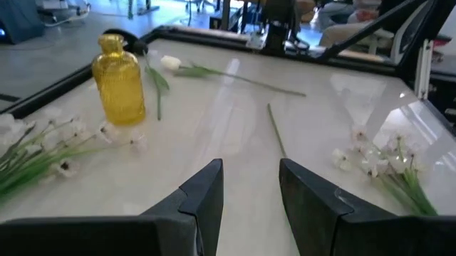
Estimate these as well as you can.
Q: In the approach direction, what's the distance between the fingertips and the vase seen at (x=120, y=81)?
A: 0.230 metres
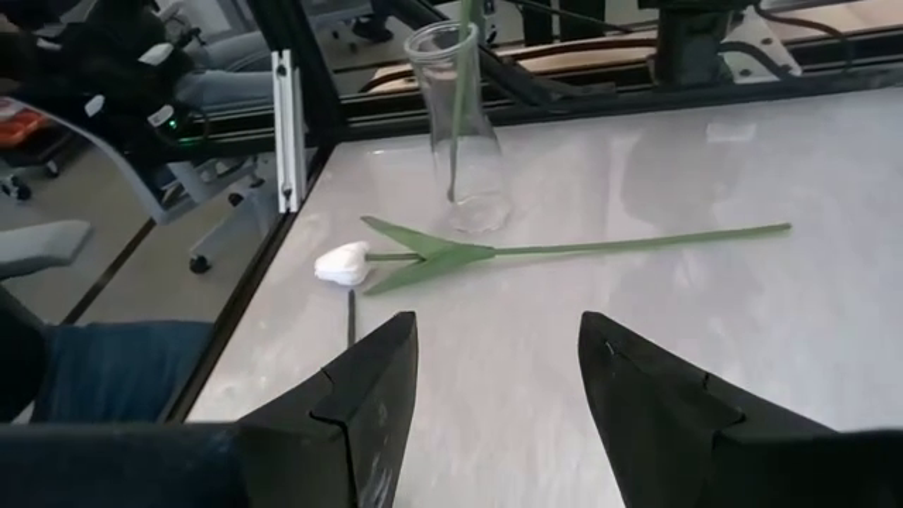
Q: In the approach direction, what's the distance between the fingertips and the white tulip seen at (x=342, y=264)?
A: 0.210 metres
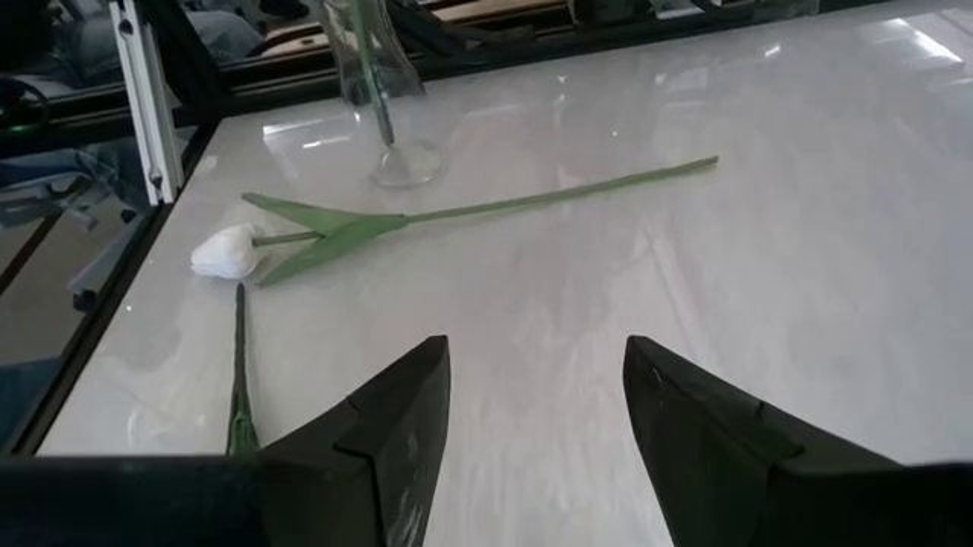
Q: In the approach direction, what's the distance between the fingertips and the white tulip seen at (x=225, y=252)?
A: 0.179 metres
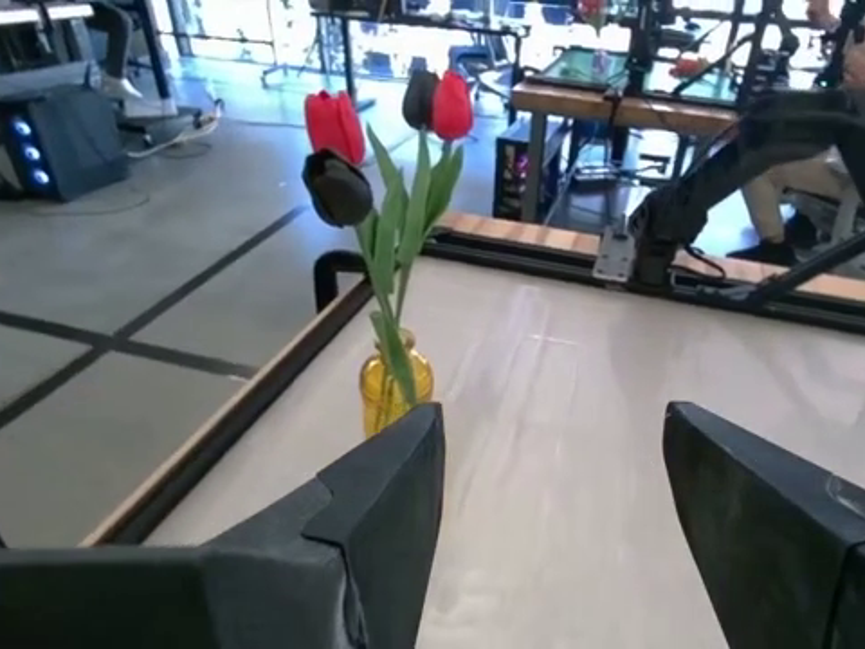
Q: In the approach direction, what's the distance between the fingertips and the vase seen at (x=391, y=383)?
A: 0.349 metres
